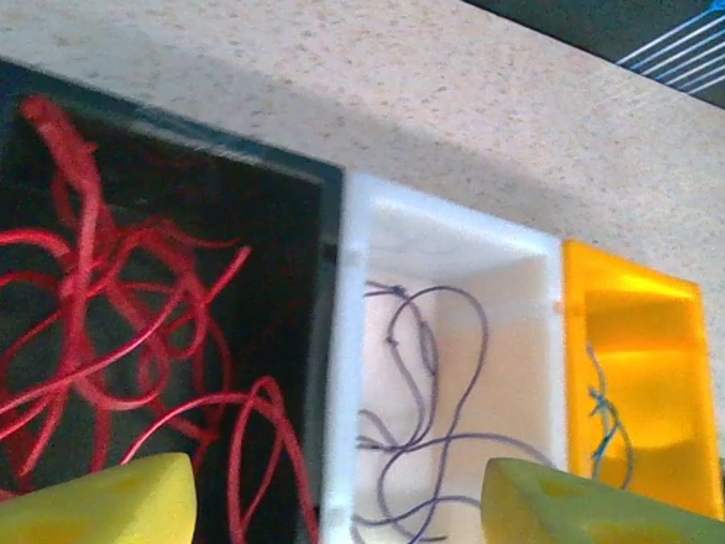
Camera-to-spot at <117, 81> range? around 25.3cm
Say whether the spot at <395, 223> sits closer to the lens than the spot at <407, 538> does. yes
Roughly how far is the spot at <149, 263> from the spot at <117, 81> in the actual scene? around 8.7cm
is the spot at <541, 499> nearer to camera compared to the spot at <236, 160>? yes
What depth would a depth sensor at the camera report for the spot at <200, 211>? around 23.6cm
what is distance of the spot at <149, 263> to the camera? around 24.0cm
